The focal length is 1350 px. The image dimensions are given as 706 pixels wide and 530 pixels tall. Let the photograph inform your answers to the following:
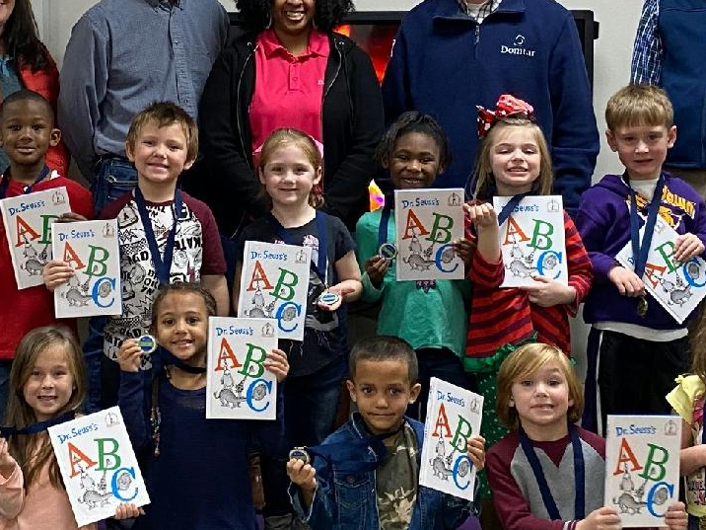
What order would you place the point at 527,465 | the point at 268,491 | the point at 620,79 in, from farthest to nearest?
the point at 620,79 → the point at 268,491 → the point at 527,465

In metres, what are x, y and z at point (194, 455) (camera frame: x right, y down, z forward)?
(-0.39, 0.47, 3.37)

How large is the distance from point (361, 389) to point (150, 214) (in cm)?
75

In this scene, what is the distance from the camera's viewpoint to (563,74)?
155 inches

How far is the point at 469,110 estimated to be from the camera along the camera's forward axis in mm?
3880

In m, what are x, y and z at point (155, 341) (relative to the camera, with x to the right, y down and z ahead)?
(-0.50, 0.20, 3.40)

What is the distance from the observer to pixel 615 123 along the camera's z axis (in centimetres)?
368

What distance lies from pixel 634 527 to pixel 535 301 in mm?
762

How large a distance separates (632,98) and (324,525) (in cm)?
141

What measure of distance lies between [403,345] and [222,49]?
1206 mm

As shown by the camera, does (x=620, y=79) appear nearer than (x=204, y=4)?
No

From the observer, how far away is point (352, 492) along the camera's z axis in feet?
10.5

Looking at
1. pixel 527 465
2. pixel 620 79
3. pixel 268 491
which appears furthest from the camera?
pixel 620 79

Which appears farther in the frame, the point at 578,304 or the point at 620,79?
the point at 620,79

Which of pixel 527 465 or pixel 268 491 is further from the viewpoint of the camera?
pixel 268 491

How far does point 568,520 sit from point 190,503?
0.91m

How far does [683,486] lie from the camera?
11.0ft

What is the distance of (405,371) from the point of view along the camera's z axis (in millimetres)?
3211

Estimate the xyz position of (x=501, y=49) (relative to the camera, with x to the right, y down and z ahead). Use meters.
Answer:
(0.42, -0.61, 3.88)

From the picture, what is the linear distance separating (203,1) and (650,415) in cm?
184

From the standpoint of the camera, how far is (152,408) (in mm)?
3399

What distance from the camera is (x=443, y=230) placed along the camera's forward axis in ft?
11.5

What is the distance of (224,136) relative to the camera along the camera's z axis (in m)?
3.80
